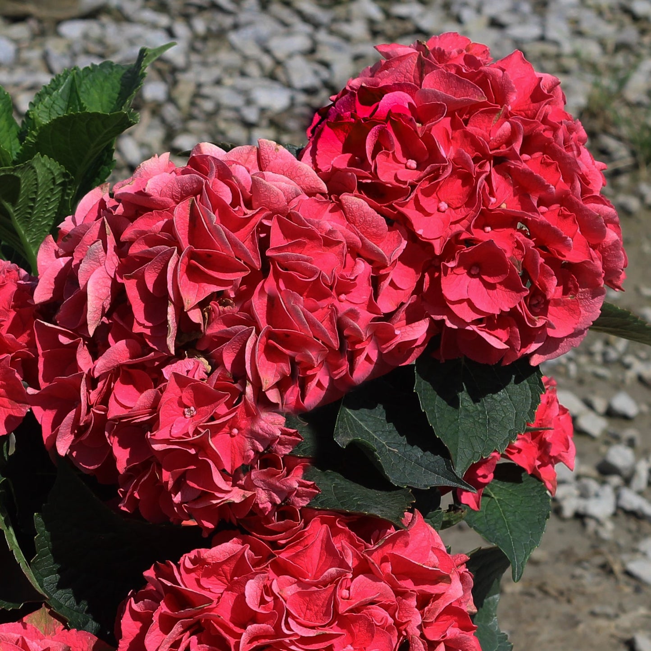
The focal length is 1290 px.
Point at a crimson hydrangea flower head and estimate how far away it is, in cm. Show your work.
Location: (216, 326)
Endpoints: (59, 453), (365, 202)
Size in pixels = √((365 - 59)² + (453 - 202)²) = 396 px
Physical size ≈ 15.1 cm
Depth = focal length · physical size / size in pixels = 1290 · 15.1 / 396 = 49.2 cm
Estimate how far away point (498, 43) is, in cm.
138.0
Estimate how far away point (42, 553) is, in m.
0.527
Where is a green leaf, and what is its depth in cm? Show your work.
Location: (96, 553)
Endpoints: (35, 541), (204, 545)
Size in pixels = √((204 - 35)² + (545 - 541)²) = 169 px
Physical size ≈ 7.0 cm
Depth = focal length · physical size / size in pixels = 1290 · 7.0 / 169 = 53.4 cm
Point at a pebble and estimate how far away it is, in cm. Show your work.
Location: (598, 504)
Endpoints: (579, 514), (614, 495)
Size in pixels = √((614 - 579)² + (514 - 495)²) = 40 px
Physical size ≈ 3.0 cm
Depth = focal length · physical size / size in pixels = 1290 · 3.0 / 40 = 96.8 cm
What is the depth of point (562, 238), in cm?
49.9
